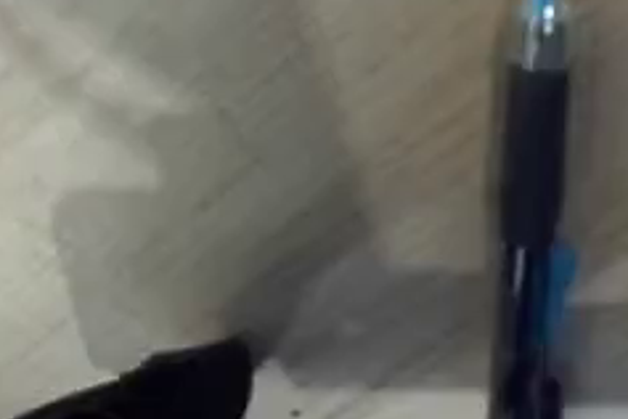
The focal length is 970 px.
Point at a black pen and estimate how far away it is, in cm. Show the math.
Location: (533, 263)
Opposite edges: (499, 257), (571, 260)
Size in pixels = sqrt((571 - 499)^2 + (260 - 257)^2) = 72 px
Physical size: about 1.4 cm
Distance = focal length * physical size / size in pixels = 970 * 1.4 / 72 = 18.9 cm
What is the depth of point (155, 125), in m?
0.176
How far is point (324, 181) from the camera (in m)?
0.181
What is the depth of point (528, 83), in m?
0.160
